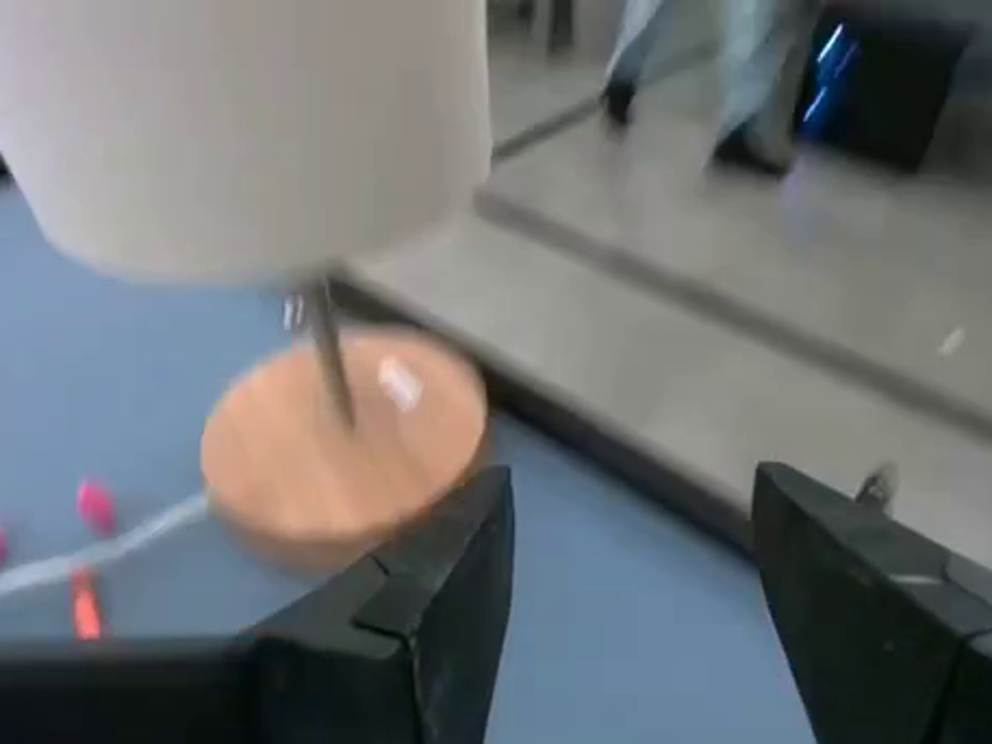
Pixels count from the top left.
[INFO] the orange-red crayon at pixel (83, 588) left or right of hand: left
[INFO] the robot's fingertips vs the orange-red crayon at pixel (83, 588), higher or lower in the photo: higher
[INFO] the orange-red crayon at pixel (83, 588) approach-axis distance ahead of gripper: 0.165 metres
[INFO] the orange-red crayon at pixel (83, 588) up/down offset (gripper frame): down: 0.138 metres
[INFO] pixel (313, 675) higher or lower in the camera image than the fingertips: lower
